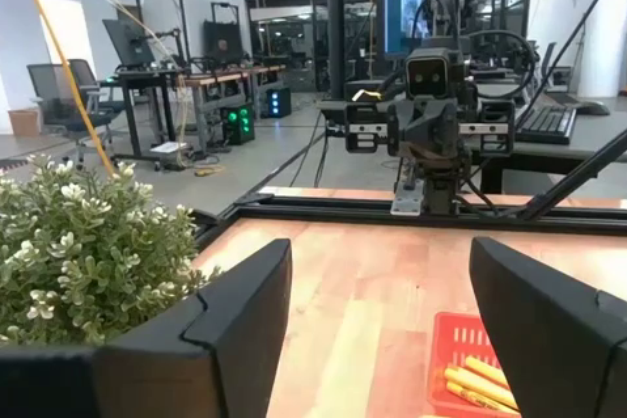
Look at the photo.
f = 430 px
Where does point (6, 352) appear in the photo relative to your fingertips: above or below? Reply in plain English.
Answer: In the photo, point (6, 352) is below the fingertips.
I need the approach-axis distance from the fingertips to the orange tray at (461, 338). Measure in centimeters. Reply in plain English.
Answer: The axial distance from the jaws to the orange tray at (461, 338) is 22.3 cm.
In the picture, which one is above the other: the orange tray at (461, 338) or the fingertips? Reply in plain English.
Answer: In the picture, the fingertips are above the orange tray at (461, 338).
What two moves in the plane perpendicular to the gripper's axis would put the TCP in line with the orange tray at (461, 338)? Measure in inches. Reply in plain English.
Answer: To center the orange tray at (461, 338) on the tool axis, the gripper moves 3.8 in to the right and 8.3 in down.
